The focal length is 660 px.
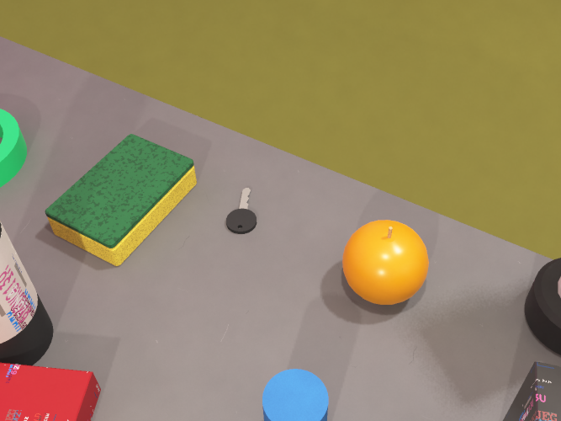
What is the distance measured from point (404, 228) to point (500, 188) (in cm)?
109.4

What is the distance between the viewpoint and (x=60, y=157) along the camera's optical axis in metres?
0.617

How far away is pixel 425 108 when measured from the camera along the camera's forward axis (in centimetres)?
168.5

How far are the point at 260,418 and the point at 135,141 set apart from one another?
273 millimetres

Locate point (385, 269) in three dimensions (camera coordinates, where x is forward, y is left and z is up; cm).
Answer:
(46.1, -7.4, -4.1)

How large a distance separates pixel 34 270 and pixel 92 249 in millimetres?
49

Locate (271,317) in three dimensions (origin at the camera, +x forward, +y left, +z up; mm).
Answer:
(495, 7, -81)

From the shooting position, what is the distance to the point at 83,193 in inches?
21.46

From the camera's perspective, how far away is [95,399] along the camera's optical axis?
0.449 meters

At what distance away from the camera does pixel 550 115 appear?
1.656 metres

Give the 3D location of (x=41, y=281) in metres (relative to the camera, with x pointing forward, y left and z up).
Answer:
(0.522, 0.189, -0.056)

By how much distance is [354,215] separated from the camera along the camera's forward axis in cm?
56.2

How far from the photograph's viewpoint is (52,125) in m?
0.648

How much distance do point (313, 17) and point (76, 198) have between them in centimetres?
156.8

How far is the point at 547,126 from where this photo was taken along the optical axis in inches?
64.13

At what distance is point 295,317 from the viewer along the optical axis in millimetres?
496
